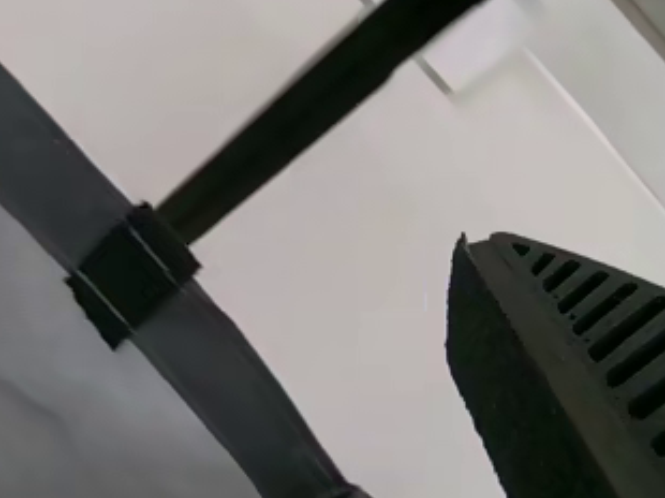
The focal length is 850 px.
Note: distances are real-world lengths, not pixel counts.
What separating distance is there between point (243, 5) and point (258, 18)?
1.3 cm

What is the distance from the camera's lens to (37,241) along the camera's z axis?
0.783 ft

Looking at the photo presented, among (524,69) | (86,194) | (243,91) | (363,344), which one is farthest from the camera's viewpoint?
(363,344)

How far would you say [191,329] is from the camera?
238mm

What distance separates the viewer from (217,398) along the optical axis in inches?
9.51

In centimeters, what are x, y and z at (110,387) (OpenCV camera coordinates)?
(-6.8, 4.2, 25.3)

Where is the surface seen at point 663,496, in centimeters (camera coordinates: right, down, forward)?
(2.7, 2.0, 7.4)

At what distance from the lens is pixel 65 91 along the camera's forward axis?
623 mm

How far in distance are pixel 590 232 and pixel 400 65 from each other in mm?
153

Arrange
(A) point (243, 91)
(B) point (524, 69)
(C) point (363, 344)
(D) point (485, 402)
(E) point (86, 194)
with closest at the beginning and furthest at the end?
1. (D) point (485, 402)
2. (E) point (86, 194)
3. (B) point (524, 69)
4. (A) point (243, 91)
5. (C) point (363, 344)

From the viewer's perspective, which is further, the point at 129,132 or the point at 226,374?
the point at 129,132

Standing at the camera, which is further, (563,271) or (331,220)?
(331,220)

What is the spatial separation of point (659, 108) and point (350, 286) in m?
0.237

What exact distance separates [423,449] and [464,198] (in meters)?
0.231

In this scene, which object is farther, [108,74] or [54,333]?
[108,74]

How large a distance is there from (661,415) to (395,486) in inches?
25.89

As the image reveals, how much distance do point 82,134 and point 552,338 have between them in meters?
0.595

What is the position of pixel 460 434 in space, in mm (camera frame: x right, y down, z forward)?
(94, 139, 660)

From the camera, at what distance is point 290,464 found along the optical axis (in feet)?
0.778

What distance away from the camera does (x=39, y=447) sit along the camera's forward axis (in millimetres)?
282

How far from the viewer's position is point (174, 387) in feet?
0.806

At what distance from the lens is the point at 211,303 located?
238mm

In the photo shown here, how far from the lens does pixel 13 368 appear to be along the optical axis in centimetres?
26.3
